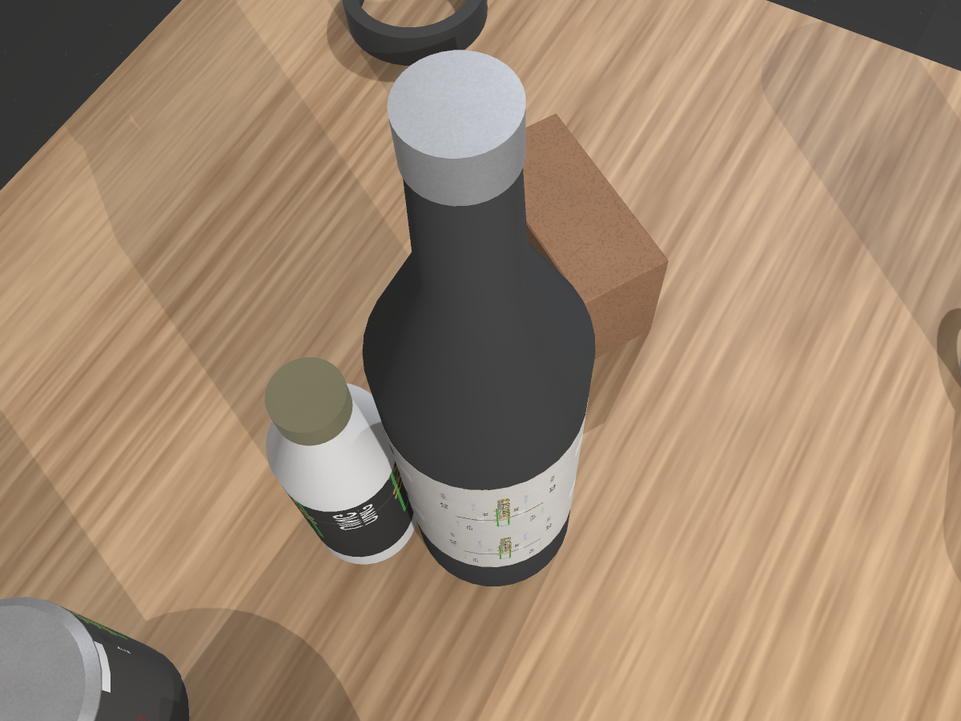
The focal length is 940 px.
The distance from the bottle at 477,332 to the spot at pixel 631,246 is 21.4 cm.
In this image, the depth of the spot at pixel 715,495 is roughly 47.2 cm.
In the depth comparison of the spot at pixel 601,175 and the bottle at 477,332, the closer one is the bottle at 477,332.
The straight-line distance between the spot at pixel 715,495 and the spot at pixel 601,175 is 17.1 cm.
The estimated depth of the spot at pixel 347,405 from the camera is 34.2 cm.
